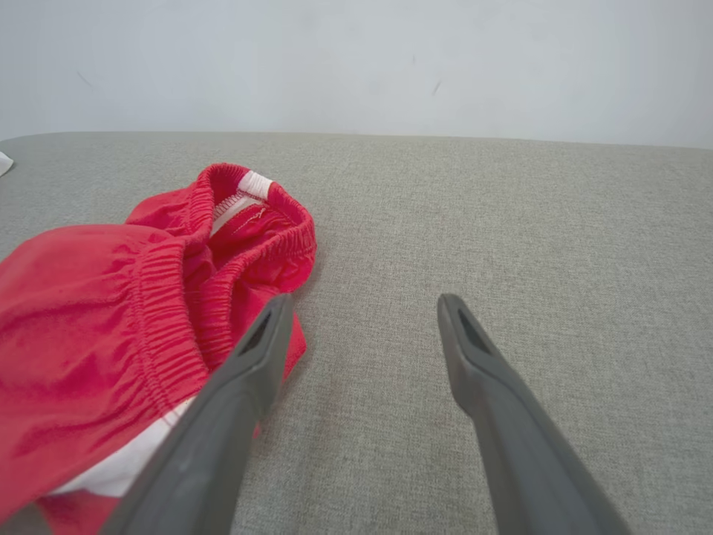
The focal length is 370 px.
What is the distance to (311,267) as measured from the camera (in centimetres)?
20.2

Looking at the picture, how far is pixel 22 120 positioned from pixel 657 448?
3.170ft

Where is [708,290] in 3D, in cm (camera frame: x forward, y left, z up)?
(19.0, -19.8, -1.3)

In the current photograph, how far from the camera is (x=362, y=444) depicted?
0.155m

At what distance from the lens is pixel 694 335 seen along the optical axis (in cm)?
17.2

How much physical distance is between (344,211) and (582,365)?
172 mm

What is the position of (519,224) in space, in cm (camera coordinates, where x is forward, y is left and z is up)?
(23.7, -10.8, 2.9)

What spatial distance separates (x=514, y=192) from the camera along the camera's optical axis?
26.6cm

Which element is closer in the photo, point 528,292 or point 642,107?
point 528,292

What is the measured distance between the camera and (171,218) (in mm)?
207

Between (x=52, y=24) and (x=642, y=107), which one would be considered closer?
(x=642, y=107)

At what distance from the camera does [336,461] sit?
15.2 centimetres

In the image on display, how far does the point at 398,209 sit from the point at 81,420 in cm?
20.5

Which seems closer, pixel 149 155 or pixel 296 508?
pixel 296 508

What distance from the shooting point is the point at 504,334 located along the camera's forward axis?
181 mm

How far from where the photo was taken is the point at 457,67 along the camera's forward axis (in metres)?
0.444

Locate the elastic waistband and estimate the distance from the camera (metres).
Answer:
[229,223], 0.221 metres

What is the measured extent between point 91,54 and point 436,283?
649mm
